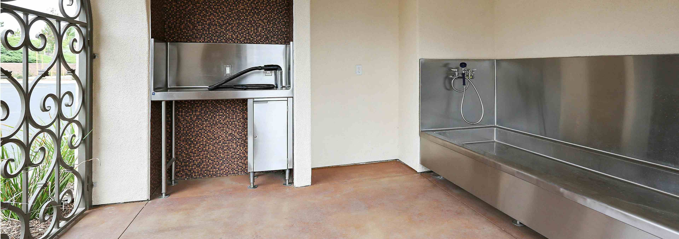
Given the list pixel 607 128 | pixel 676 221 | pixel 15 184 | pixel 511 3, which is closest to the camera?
pixel 676 221

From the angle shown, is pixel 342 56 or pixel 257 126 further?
pixel 342 56

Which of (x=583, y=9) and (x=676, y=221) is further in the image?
(x=583, y=9)

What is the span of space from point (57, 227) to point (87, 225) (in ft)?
0.56

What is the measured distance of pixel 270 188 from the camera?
323 centimetres

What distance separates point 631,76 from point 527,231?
1254 millimetres

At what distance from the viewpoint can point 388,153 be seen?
13.7 ft

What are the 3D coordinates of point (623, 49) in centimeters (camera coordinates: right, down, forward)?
(194, -48, 248)

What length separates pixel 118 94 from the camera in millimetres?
2652

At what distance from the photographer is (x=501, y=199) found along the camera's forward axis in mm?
2482

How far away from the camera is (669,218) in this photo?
63.1 inches

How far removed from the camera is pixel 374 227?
2463 mm

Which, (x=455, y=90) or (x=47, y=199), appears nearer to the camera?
(x=47, y=199)

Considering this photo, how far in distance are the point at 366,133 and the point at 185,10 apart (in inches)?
85.6

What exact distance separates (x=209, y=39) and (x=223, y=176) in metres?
1.30

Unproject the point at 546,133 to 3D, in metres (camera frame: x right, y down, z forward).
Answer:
(1.82, 0.12, 3.20)

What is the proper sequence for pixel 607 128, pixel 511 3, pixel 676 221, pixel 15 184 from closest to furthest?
pixel 676 221 < pixel 15 184 < pixel 607 128 < pixel 511 3

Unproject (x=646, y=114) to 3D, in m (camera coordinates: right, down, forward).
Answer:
(2.00, -0.03, 2.38)

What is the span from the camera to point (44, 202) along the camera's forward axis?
238cm

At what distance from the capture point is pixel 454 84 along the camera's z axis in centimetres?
375

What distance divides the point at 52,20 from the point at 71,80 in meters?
0.40

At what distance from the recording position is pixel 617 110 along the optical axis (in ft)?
8.41

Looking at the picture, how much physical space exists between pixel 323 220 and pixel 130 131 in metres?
1.57
